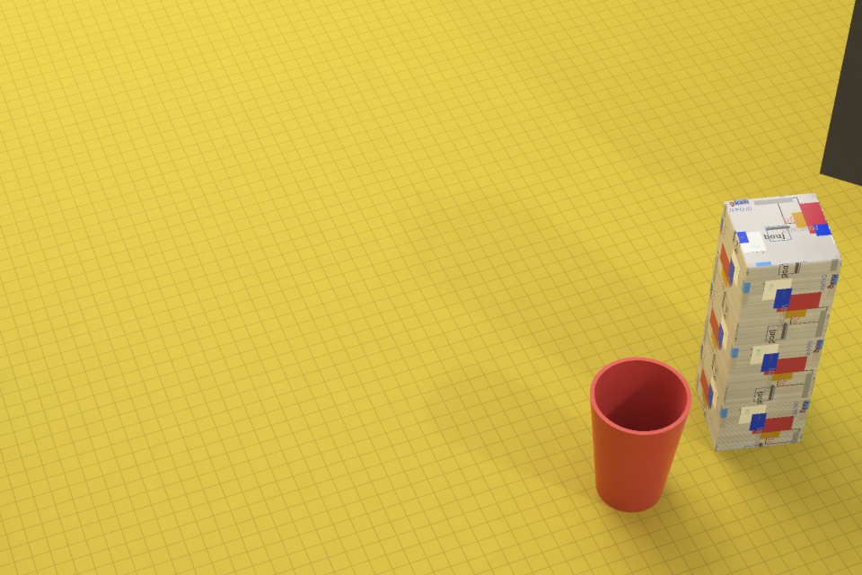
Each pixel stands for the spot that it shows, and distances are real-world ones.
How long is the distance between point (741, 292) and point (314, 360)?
35.2 cm

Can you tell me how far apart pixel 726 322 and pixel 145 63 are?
2.104ft

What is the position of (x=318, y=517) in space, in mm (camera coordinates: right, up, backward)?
(-80, -164, -1318)

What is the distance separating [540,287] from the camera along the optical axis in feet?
4.836

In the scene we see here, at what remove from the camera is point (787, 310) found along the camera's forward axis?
1254 millimetres

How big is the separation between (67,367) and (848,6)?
0.804m

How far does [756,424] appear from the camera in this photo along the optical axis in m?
1.341

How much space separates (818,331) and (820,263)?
69 mm

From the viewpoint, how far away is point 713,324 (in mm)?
1327

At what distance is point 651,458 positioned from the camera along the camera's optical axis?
1.266 meters

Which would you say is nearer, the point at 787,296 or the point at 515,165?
the point at 787,296

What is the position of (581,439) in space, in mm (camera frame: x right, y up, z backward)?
(111, -113, -1367)

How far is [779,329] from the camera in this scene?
4.157ft

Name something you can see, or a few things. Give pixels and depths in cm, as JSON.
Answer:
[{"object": "cup", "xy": [637, 407], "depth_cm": 131.6}]

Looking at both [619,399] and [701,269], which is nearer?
[619,399]

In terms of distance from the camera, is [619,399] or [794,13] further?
[794,13]

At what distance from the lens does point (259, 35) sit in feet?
5.560

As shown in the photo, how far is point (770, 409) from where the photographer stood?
133.0 cm
